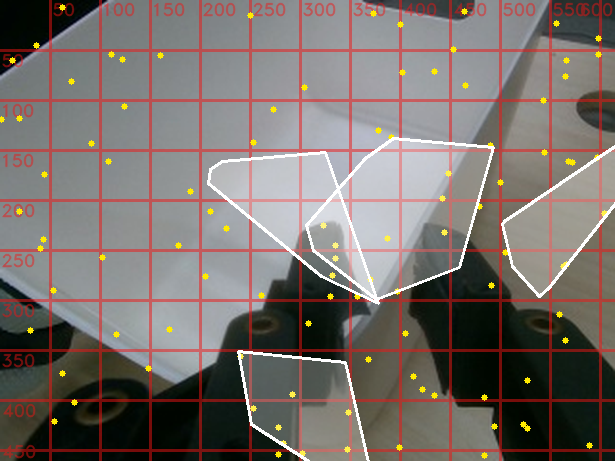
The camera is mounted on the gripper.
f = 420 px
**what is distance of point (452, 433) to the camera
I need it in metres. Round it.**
0.21 m.

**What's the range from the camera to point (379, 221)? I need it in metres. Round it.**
0.28 m.

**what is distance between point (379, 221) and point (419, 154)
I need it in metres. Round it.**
0.07 m.

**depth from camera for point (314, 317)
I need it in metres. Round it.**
0.08 m.

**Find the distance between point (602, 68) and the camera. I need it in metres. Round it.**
0.33 m.

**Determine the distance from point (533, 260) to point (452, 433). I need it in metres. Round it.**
0.12 m.

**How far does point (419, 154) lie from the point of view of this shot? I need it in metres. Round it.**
0.31 m.

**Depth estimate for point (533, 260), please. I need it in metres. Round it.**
0.25 m.

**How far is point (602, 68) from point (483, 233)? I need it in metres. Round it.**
0.20 m.

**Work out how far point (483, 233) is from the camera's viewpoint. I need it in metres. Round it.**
0.27 m.

